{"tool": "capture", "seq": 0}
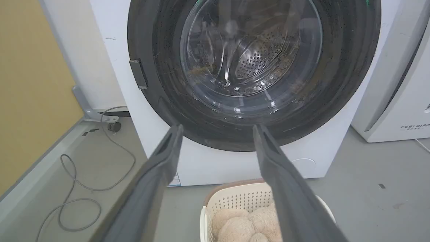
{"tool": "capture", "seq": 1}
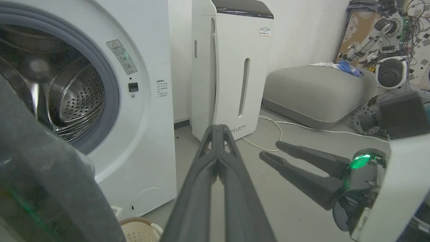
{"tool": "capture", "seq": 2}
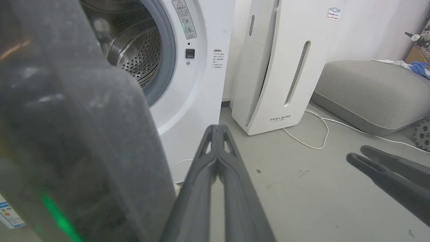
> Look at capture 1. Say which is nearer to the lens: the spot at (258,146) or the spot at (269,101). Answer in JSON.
{"value": "spot at (258,146)"}
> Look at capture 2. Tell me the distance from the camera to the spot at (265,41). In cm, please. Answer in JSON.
{"value_cm": 73.8}
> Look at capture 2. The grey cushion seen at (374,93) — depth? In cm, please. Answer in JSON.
{"value_cm": 94.6}
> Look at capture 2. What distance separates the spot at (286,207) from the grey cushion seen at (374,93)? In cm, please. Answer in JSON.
{"value_cm": 84.3}
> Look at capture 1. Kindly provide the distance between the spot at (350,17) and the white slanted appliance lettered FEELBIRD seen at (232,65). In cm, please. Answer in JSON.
{"value_cm": 180.7}
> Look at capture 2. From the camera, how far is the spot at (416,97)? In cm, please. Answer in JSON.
{"value_cm": 87.2}
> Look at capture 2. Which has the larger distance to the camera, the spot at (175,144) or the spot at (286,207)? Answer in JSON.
{"value": "spot at (286,207)"}
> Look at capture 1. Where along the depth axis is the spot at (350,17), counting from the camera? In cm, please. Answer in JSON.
{"value_cm": 172.2}
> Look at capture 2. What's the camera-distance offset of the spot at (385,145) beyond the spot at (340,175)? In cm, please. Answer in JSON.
{"value_cm": 19.6}
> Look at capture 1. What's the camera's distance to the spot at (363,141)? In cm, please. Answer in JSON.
{"value_cm": 113.1}
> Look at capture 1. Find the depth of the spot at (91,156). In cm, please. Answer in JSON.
{"value_cm": 46.4}
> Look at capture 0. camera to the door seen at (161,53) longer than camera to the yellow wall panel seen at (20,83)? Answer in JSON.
{"value": false}
